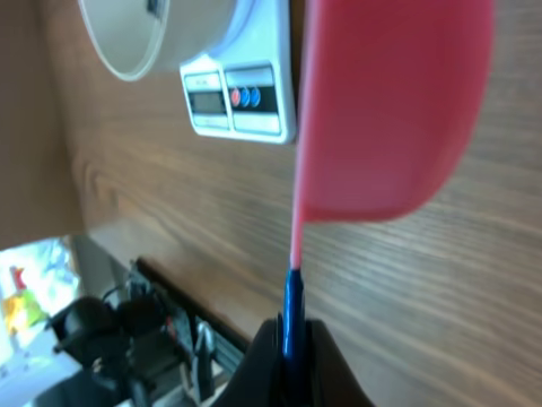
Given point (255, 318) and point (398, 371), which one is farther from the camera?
point (255, 318)

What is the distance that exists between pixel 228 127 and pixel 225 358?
0.316m

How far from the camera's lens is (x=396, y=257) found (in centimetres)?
25.9

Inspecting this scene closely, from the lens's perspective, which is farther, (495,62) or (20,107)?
(20,107)

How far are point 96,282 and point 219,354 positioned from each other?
1.929m

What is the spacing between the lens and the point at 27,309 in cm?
217.7

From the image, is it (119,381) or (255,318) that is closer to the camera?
(255,318)

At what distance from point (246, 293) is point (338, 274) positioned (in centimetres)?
16.2

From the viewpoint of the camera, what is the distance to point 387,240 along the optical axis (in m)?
0.262

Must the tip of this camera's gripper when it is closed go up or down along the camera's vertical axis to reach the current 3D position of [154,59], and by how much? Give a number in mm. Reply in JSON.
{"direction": "up", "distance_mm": 130}

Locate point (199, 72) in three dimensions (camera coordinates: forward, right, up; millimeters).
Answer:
(355, -68, 125)

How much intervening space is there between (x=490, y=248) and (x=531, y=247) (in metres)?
0.022

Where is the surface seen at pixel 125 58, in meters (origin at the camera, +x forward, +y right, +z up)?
(0.312, -0.120, 0.121)

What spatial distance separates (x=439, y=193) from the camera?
0.223 m

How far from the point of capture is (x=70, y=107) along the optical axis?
837 millimetres

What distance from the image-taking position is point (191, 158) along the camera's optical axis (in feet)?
1.508

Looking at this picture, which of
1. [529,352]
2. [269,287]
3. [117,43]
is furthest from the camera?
[269,287]

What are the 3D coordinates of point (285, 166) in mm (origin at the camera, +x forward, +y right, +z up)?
(328, 13, 33)

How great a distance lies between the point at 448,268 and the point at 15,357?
54.3 centimetres

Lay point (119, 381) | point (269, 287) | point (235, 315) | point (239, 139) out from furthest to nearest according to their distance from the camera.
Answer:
point (119, 381) → point (235, 315) → point (269, 287) → point (239, 139)

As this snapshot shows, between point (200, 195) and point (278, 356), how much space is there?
0.404 meters

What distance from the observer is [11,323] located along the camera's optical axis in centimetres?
216.9

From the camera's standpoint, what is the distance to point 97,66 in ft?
2.085

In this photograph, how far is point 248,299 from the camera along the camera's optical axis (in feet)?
1.438

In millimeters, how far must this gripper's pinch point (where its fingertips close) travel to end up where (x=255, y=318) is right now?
359

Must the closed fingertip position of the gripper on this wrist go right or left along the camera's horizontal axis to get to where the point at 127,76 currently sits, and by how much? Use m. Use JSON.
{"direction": "left", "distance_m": 0.116}

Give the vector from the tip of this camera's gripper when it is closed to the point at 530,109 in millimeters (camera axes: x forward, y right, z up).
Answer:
(80, 125, 82)
